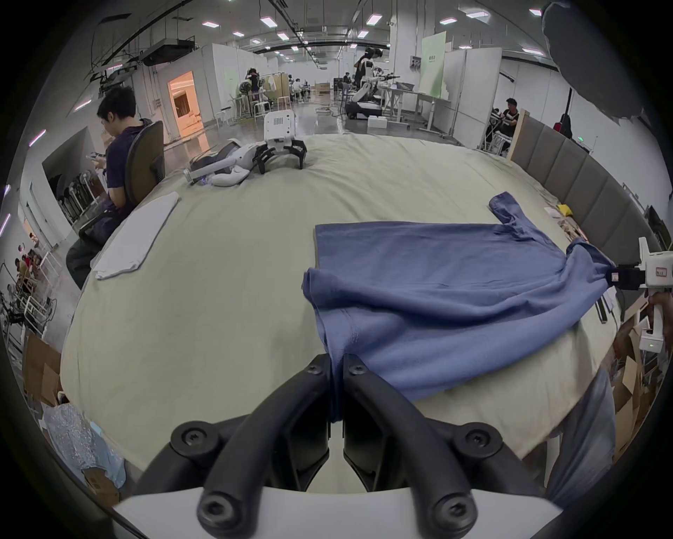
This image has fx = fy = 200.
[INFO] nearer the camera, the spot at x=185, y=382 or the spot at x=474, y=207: spot at x=185, y=382
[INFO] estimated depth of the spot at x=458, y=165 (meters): 0.616
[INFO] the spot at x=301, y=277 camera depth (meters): 0.295
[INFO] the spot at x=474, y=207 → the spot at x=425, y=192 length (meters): 0.143
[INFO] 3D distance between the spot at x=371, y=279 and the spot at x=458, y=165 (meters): 0.697
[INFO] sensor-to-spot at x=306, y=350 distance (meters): 0.227
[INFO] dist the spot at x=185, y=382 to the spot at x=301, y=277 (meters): 0.233
